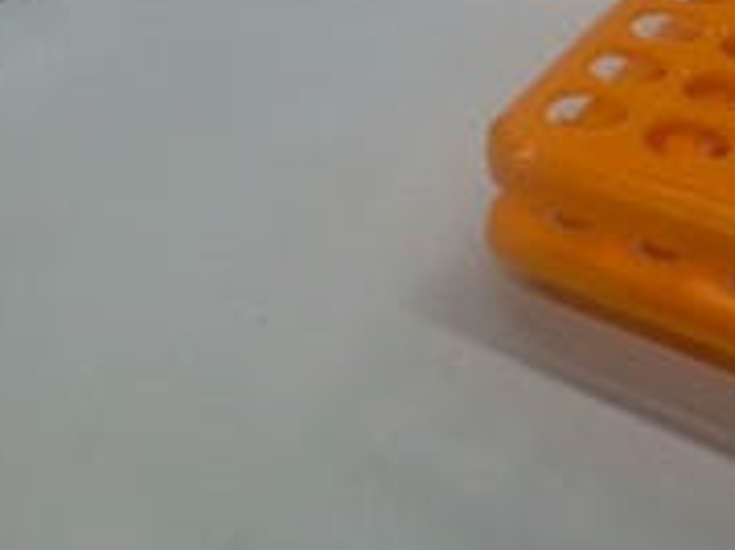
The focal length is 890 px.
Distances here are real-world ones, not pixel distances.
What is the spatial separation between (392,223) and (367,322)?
4.0 centimetres

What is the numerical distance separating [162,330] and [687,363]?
129 mm

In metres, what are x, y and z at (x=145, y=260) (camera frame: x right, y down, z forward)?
(-0.063, -0.004, 0.250)

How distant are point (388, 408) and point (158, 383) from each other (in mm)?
57

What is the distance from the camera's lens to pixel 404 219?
0.260 metres

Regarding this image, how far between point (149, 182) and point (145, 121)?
0.121ft

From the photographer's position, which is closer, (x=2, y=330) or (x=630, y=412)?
(x=630, y=412)

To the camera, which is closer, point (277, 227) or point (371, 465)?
point (371, 465)

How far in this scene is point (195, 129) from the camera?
29.9cm

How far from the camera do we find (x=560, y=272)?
0.218 meters

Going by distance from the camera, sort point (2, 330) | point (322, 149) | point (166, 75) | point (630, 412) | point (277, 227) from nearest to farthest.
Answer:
point (630, 412)
point (2, 330)
point (277, 227)
point (322, 149)
point (166, 75)

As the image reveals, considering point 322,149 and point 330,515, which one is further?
point 322,149

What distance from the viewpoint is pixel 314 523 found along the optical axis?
18.5 centimetres

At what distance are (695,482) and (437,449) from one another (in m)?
0.054

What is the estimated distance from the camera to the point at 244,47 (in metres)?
0.339

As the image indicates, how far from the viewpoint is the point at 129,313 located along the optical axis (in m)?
0.234

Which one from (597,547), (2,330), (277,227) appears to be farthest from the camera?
(277,227)

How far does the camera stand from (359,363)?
21.9 centimetres

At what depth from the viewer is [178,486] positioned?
19.2 cm

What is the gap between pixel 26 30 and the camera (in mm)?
358

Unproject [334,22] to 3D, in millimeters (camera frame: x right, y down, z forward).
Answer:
(-14, -96, 350)

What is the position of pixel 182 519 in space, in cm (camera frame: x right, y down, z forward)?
(-4.0, 5.3, 18.6)

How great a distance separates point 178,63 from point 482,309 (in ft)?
0.546
